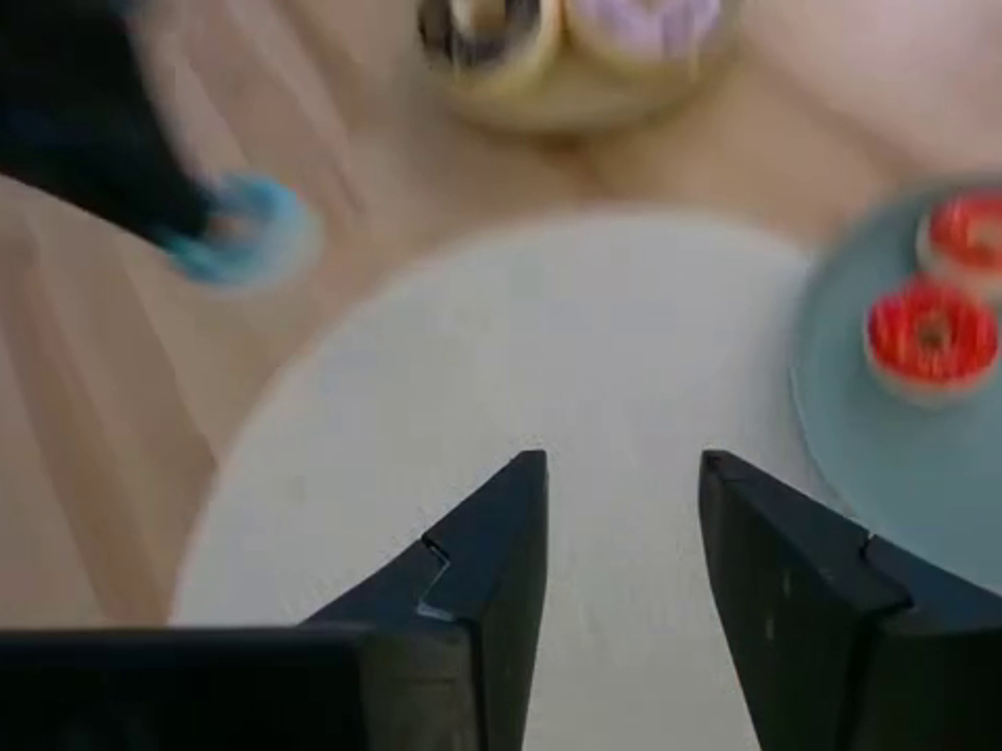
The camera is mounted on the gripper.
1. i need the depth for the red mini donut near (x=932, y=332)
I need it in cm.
27.1cm.
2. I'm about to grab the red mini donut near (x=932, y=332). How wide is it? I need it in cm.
4.9cm.
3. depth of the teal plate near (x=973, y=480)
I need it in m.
0.259m.
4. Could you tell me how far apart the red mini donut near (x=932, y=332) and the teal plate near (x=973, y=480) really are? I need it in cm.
6.0cm.
